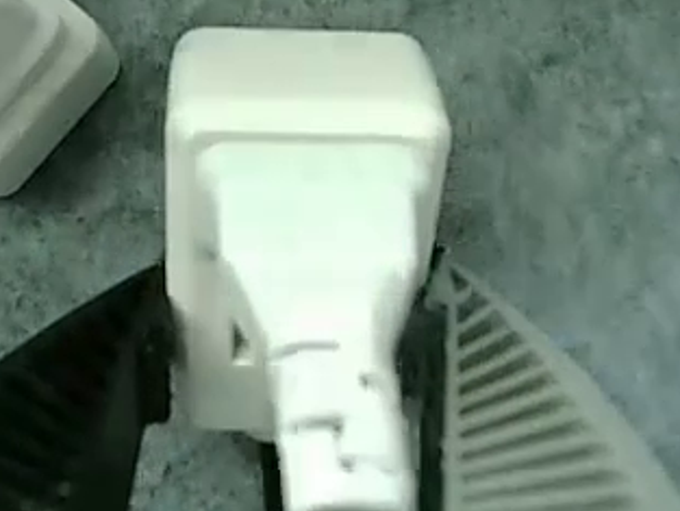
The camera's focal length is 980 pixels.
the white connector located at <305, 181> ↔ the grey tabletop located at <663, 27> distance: 2.6 inches
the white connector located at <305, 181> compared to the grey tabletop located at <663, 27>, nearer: The white connector
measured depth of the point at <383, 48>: 4.7 inches
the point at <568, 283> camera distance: 5.7 inches
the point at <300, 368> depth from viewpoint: 4.1 inches
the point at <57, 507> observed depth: 3.5 inches
